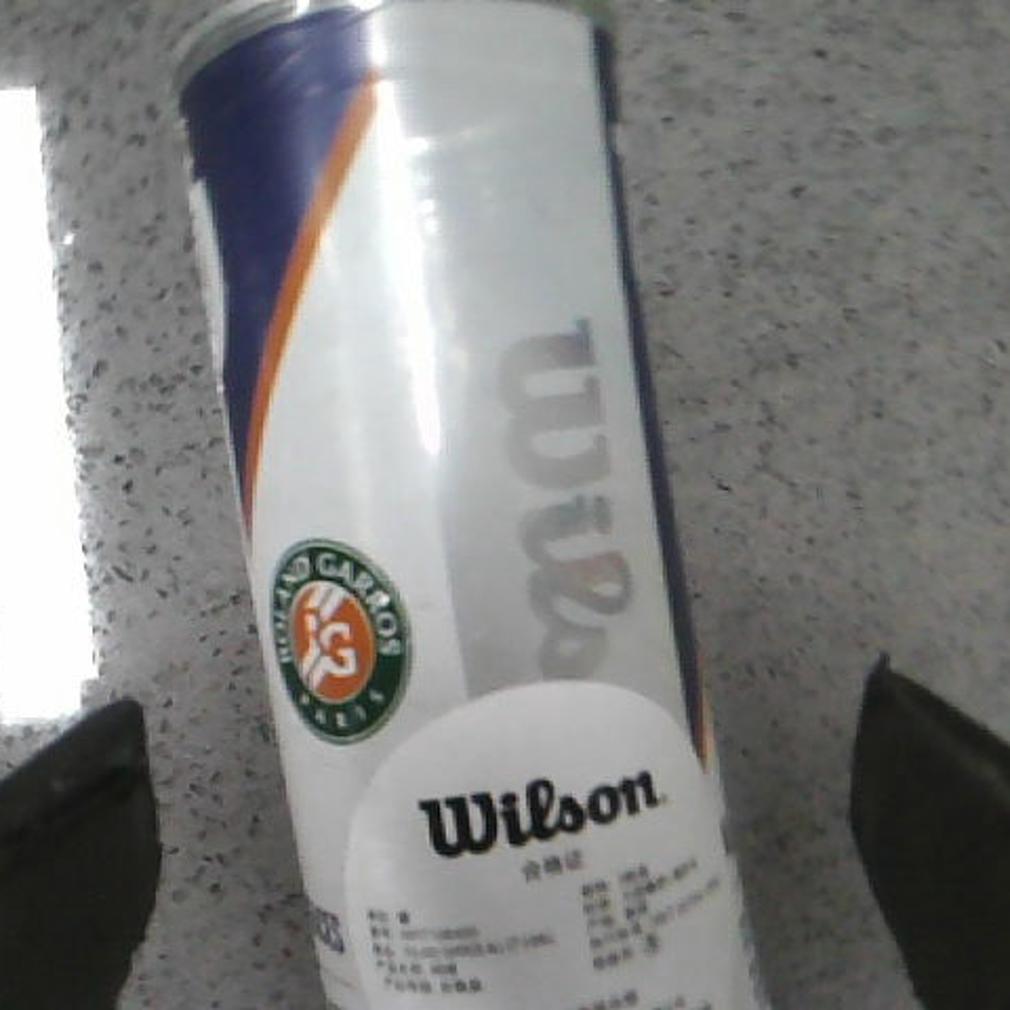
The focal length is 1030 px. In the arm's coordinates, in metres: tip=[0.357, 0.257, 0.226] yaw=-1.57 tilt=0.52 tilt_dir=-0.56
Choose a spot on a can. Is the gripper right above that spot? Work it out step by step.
Can: pixel (489, 714)
Where the gripper would land: (445, 724)
Gap right in the image ≈ 0.006 m
Gap up in the image ≈ 0.001 m
Image right, in the arm's axes = (cos(yaw), sin(yaw)) = (cos(-1.57), sin(-1.57)) = (0.001, -1.000)
Image up, in the arm's axes = (-sin(yaw), cos(yaw)) = (1.000, 0.001)
Move = gap right · image right + gap up · image up = 0.006 · (0.001, -1.000) + 0.001 · (1.000, 0.001) = (0.001, -0.006) m
New position = tip + move = (0.357, 0.257) + (0.001, -0.006) = (0.358, 0.251) m
Length of the move = √(0.001² + (-0.006)²) = 0.006 m
Lined up (within 0.02 m)? 0.006 < 0.02, so yes
